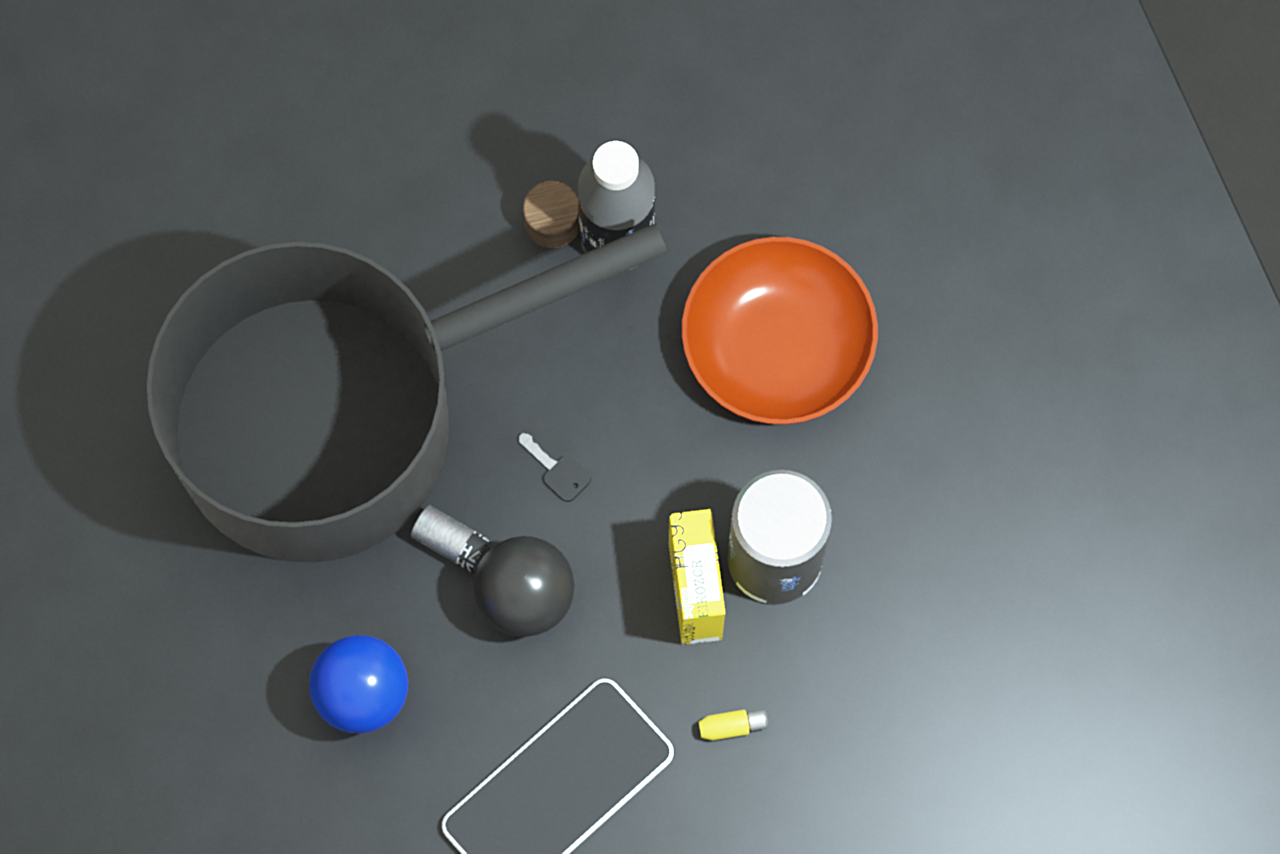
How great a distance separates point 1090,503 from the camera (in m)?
2.337

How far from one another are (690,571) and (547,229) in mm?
284

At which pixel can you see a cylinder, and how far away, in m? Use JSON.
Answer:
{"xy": [551, 214], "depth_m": 2.361}

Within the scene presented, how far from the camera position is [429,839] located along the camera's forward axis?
2.272 meters

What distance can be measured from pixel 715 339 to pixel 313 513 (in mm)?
309

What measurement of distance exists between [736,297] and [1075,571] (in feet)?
1.009

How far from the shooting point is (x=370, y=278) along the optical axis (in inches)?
90.32

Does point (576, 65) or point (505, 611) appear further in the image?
point (576, 65)

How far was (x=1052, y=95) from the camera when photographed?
2419mm

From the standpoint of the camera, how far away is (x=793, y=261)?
2365 millimetres

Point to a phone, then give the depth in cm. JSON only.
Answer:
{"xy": [563, 779], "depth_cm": 227.5}

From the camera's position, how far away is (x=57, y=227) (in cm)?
239.2

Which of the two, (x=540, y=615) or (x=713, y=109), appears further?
(x=713, y=109)

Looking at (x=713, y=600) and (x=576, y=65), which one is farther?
(x=576, y=65)

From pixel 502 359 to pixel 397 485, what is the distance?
179 millimetres

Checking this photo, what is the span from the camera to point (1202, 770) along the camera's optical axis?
7.498 ft

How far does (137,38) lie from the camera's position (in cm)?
243.1

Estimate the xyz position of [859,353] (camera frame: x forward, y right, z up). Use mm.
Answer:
(2346, 155, 52)

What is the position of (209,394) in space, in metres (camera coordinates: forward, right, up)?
(2.354, -0.304, 0.023)
